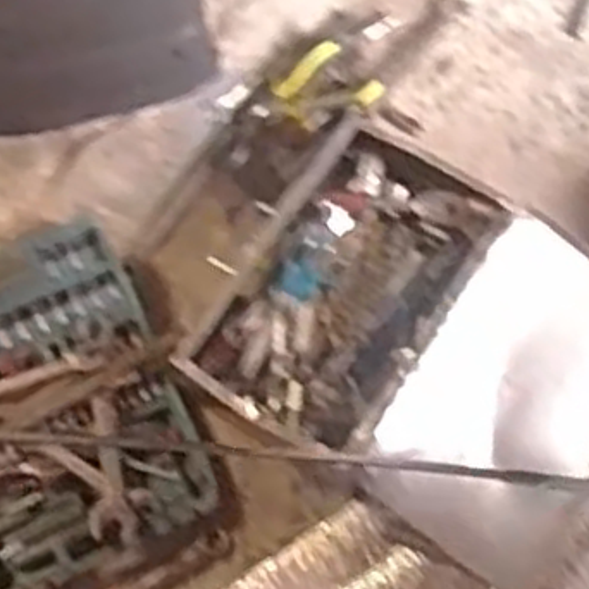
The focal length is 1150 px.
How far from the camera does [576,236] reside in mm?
1452

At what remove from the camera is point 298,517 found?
4.405 feet

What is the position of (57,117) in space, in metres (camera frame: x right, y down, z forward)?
(-0.310, -0.231, 1.491)

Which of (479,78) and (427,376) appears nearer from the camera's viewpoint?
(427,376)

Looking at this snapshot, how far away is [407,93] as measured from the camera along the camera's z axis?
1.546 metres

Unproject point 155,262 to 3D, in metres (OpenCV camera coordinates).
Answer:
(-0.178, -0.041, 1.470)

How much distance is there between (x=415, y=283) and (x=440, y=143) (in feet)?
0.773

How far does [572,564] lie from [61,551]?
573 millimetres

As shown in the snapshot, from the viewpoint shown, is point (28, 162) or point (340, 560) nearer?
point (340, 560)

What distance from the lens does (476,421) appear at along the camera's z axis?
1.279m

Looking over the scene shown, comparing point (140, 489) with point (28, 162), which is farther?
point (28, 162)

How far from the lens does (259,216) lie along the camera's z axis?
56.90 inches

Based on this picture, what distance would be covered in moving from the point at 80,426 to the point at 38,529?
0.407 ft

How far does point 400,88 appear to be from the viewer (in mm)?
1547

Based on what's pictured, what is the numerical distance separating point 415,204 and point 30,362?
0.513 m

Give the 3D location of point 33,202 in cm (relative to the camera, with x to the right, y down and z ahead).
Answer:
(-33.8, -11.9, 147.9)

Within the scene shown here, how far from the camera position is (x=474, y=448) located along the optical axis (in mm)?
1261

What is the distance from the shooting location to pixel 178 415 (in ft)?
4.436

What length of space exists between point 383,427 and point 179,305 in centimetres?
32.5

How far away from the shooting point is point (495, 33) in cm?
160.1

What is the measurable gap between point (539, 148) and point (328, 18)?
1.152 ft
